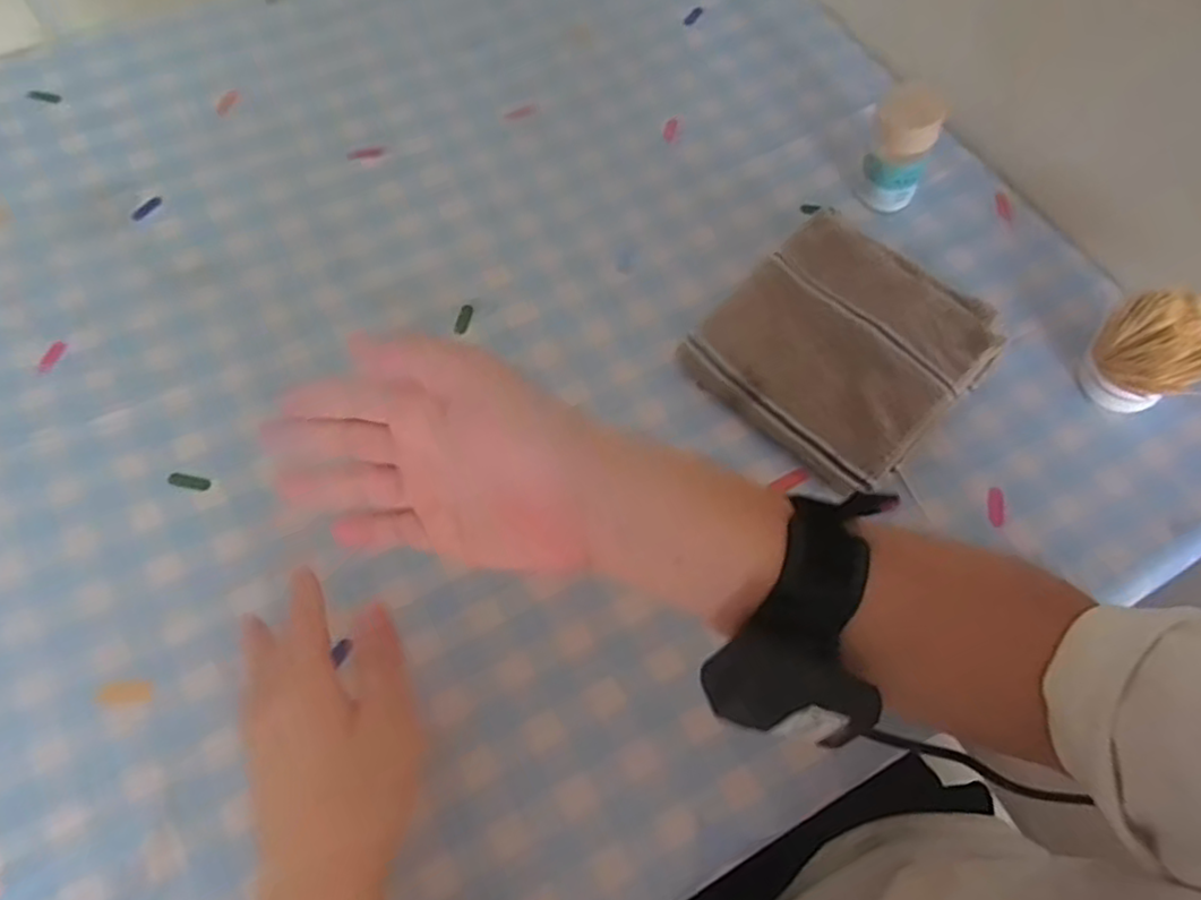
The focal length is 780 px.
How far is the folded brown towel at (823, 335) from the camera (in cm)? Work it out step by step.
Opposite edges: (747, 274), (938, 421)
Actual size ~ 16.9 cm
Apparent size = sqrt((938 - 747)**2 + (421 - 274)**2) = 241 px
Depth = focal length * actual size / apparent size = 780 * 16.9 / 241 = 54.7 cm
